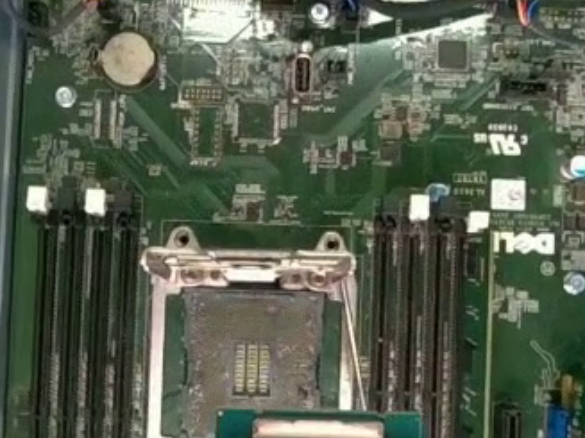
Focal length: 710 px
Guess how far the green motherboard at pixel (242, 133) is from the lens. I need it in centimetres. -> 27.0
Tell me the distance between the camera and the empty socket at pixel (249, 358). I need it in centimetres. -> 26.3
camera to point (351, 24) distance pls
I need it in centimetres. -> 27.2
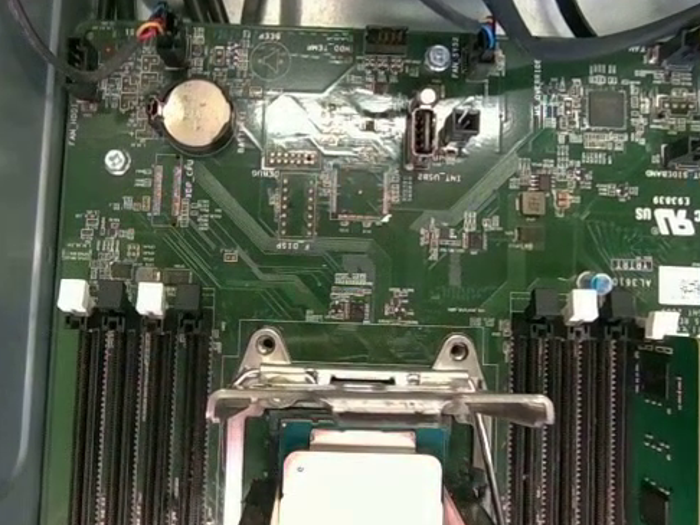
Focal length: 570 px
Guess how far the cpu at pixel (357, 517) is from the lens. I need it in centimetres. -> 15.1
Tell me the distance between the camera and point (607, 143). I need it in centimetres. -> 17.6
camera to point (236, 517) distance pls
I need it in centimetres. -> 16.0
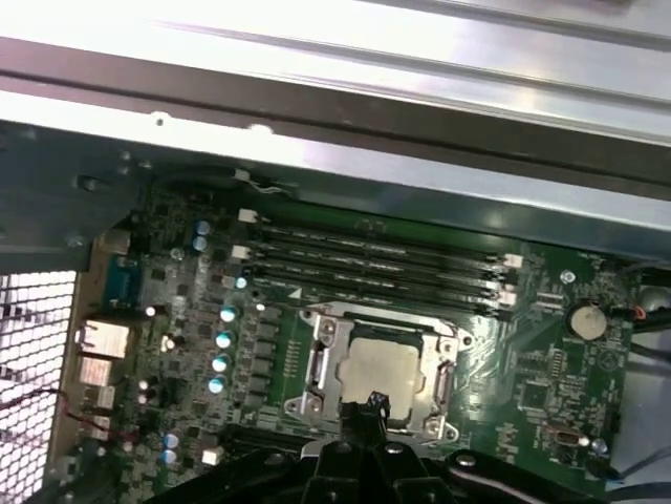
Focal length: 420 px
Guess how far point (502, 263) is from the lens. I need it in centimetres. -> 23.1
Tell me the distance between the camera and the cpu at pixel (384, 368). I need it in centimetres. -> 23.7
camera to point (655, 46) distance pls
I need it in centimetres. -> 25.9
